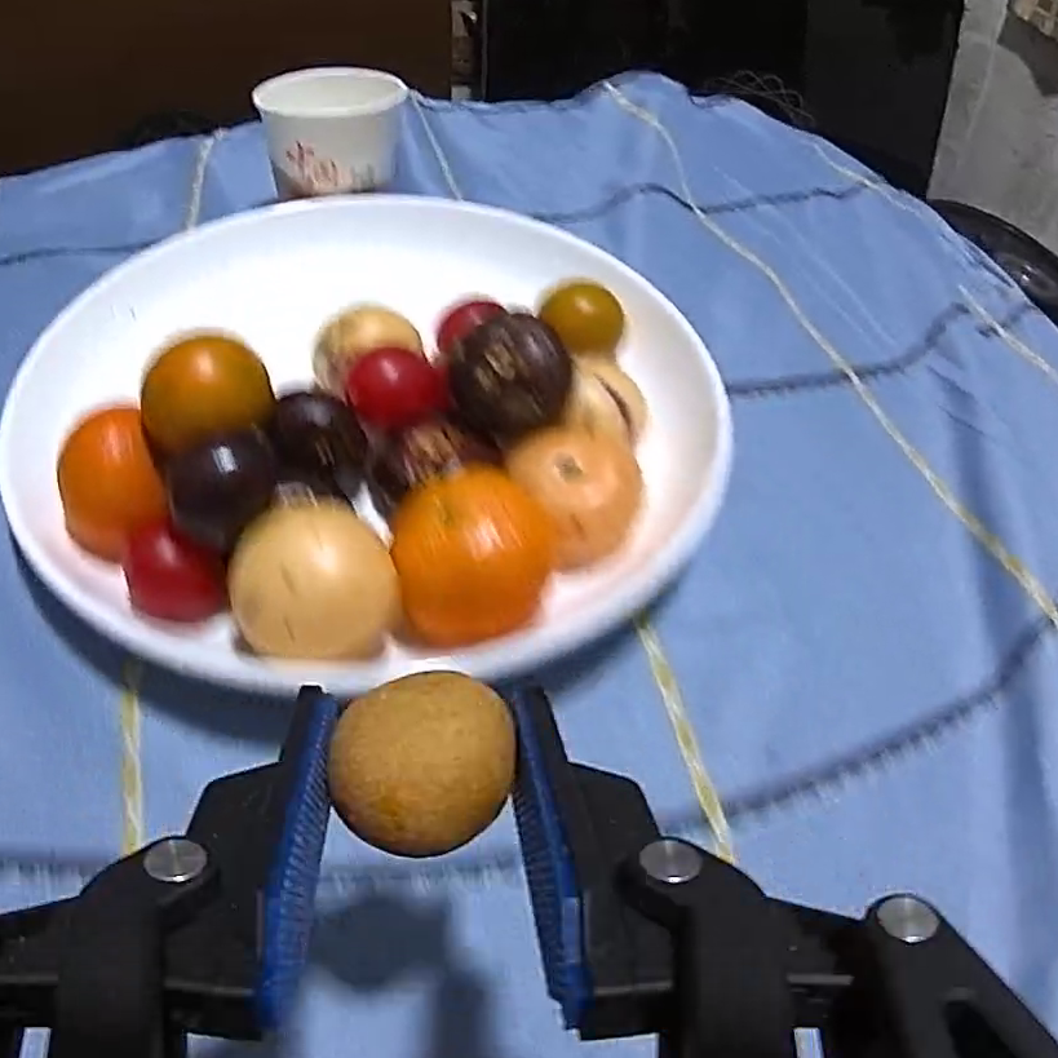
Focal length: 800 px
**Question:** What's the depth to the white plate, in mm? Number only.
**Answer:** 342

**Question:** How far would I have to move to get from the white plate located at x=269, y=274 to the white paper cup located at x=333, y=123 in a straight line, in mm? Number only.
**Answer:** 75

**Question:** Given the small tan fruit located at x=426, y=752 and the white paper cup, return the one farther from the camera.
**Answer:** white paper cup

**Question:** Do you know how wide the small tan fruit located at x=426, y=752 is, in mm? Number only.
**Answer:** 26

